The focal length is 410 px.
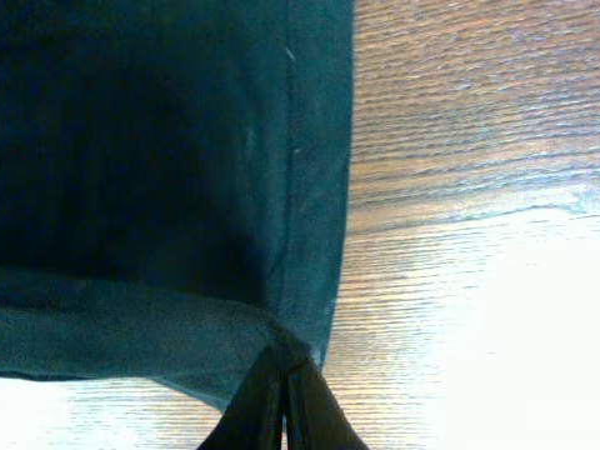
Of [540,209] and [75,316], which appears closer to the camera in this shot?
[540,209]

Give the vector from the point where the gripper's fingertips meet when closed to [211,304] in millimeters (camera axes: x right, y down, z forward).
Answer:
(-33, -1, 77)

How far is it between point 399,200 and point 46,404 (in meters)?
0.200

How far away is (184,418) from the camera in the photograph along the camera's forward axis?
190 millimetres

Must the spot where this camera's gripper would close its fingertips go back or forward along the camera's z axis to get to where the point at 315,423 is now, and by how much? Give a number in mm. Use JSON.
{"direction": "back", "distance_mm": 35}

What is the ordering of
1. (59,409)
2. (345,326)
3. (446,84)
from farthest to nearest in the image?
(59,409) → (345,326) → (446,84)

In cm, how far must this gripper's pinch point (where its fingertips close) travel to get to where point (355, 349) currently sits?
8.4

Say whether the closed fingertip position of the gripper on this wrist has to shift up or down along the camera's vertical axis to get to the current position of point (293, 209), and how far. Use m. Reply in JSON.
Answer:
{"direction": "up", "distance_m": 0.041}

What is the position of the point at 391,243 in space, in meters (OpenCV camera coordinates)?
(0.036, 0.007, 0.161)

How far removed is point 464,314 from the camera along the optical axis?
0.534 ft

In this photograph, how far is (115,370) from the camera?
0.602 feet

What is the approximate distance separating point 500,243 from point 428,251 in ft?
0.087

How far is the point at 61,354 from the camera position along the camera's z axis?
18.5 centimetres

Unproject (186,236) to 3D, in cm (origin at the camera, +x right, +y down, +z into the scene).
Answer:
(-4.7, 0.5, 16.6)

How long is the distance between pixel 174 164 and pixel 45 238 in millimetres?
72

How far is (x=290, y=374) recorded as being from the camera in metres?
0.078

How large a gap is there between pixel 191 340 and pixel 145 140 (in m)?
0.086

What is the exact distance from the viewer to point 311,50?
0.148 m

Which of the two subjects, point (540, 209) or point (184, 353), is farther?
point (184, 353)

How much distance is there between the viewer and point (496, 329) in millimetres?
162

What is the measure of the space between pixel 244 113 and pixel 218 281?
70 millimetres

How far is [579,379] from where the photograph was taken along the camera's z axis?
16.2 centimetres

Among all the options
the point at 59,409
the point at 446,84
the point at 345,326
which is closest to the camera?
the point at 446,84

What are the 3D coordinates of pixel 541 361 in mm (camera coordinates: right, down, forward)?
(95, 54, 163)

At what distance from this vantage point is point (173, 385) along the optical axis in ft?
0.606

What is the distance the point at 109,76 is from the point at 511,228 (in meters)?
0.166
